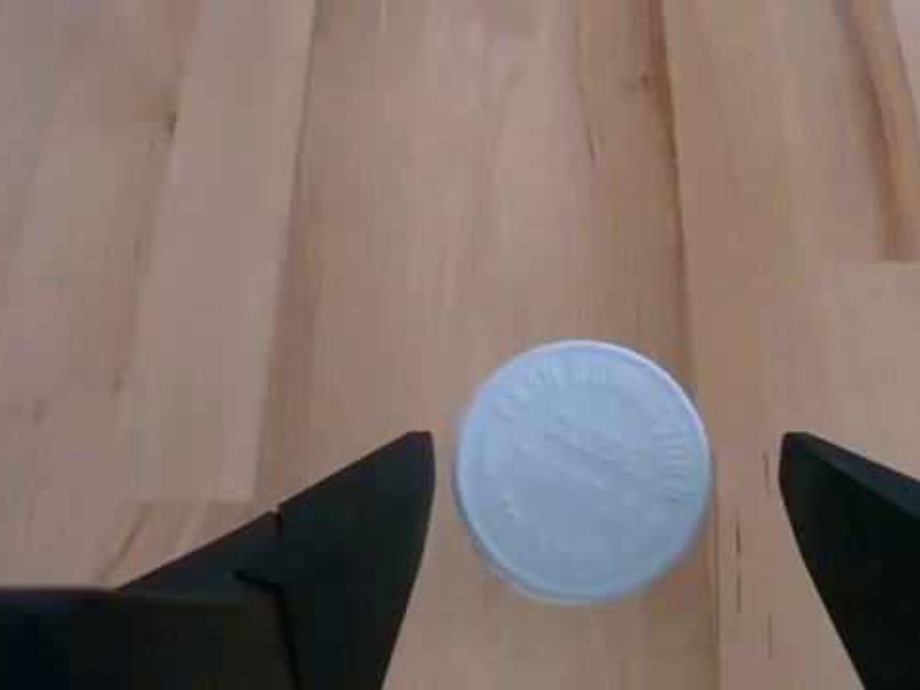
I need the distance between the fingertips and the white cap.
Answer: 0.9 cm.
